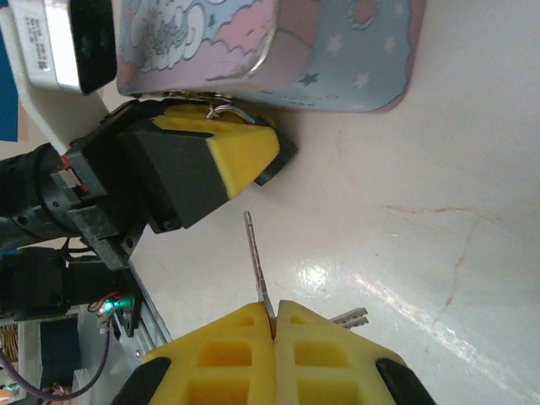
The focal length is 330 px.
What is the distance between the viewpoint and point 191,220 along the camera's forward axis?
0.595 ft

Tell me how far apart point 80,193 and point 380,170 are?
14.0cm

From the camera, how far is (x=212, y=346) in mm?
71

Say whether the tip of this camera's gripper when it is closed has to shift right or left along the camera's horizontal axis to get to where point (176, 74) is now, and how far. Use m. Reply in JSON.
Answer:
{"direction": "left", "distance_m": 0.038}

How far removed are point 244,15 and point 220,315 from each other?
8.62 inches

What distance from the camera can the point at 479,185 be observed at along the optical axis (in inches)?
4.52

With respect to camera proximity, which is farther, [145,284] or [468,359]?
[145,284]

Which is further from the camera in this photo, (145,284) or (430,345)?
(145,284)

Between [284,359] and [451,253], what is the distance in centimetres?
8.8

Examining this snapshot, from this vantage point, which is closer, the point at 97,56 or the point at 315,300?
the point at 97,56

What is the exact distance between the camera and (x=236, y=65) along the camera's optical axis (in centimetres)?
10.0

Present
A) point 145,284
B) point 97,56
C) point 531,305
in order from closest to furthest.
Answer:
1. point 531,305
2. point 97,56
3. point 145,284

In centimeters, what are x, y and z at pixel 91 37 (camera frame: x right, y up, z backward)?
(-8.0, 7.4, -14.9)

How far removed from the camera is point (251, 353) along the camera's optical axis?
6.9cm

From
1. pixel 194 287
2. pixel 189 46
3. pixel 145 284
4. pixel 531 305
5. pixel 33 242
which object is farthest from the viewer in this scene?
pixel 145 284

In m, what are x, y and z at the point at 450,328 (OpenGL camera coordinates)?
(0.069, -0.048, -0.122)

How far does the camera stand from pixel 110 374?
0.545 m

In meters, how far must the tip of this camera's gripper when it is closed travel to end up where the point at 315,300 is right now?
0.090

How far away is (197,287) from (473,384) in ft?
0.732

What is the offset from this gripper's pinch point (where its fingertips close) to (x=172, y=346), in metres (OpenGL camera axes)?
(-0.021, 0.004, 0.025)

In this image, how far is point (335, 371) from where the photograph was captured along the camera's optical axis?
2.38 inches

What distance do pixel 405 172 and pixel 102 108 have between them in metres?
0.159

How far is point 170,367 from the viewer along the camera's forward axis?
61 mm

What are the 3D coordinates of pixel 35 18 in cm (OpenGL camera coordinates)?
(-9.4, 7.4, -13.3)

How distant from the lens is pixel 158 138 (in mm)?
157

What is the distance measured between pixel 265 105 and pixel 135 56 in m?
0.072

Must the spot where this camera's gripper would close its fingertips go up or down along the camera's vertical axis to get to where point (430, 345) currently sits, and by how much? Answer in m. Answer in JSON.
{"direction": "down", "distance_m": 0.022}
